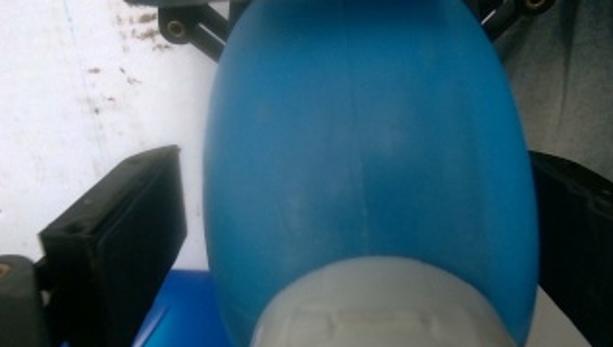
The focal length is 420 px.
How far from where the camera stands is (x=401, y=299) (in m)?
0.058

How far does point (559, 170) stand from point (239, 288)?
7.0 centimetres

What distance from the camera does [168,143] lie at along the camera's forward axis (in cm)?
33.1

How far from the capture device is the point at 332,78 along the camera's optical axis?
0.222 ft

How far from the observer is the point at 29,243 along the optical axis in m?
0.387

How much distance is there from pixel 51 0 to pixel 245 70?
0.302m

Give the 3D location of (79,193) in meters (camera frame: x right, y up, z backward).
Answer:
(-0.195, -0.017, -0.359)

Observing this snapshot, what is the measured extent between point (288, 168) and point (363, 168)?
12 millimetres

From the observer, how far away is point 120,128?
33.0 cm

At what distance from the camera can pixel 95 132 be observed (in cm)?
33.4

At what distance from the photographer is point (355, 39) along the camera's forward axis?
0.223 ft

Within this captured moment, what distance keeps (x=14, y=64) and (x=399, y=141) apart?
0.358m

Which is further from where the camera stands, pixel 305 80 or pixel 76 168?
pixel 76 168

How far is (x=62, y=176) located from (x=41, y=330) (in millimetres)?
344

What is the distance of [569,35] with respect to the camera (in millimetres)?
393

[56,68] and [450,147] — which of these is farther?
[56,68]

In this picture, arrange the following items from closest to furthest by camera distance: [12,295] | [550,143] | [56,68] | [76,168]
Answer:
[12,295] < [56,68] < [76,168] < [550,143]

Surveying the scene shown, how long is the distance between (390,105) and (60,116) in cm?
34.1

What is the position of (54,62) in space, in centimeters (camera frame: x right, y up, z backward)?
(-19.3, 8.5, -31.4)

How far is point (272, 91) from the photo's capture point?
0.229 feet

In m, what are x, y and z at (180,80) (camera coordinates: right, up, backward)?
(-0.094, 0.070, -0.310)

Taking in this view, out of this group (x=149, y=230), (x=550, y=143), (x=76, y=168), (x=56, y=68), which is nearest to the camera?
(x=149, y=230)

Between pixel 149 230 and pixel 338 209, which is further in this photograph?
pixel 149 230
